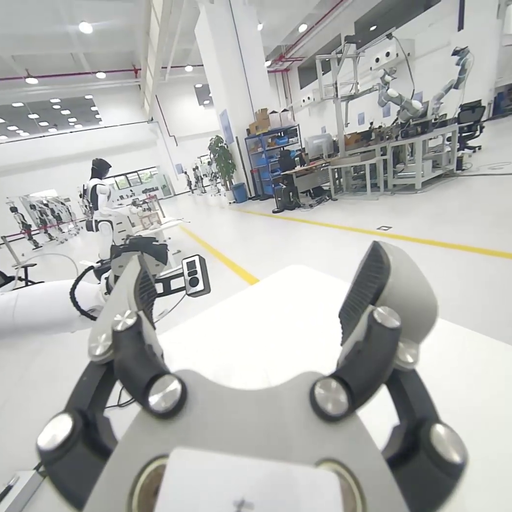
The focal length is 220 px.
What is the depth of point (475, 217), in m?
2.275
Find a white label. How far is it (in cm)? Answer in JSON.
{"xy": [202, 482], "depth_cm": 4.2}
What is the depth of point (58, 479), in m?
0.050
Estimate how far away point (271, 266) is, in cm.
234.0
